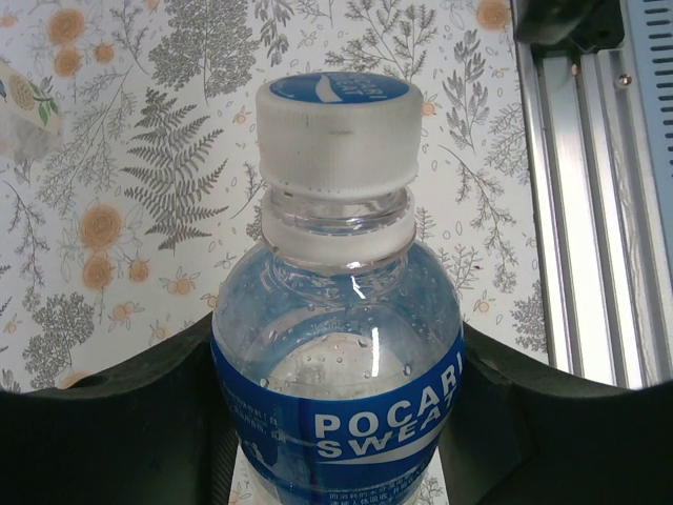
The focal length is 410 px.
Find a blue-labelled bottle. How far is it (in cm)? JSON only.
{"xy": [338, 326], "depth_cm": 8.1}
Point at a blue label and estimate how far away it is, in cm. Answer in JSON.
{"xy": [361, 451], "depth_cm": 8.1}
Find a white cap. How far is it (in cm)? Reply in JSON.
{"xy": [340, 132], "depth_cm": 6.2}
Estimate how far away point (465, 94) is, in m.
0.348
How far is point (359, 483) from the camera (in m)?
0.087
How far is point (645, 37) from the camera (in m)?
0.338
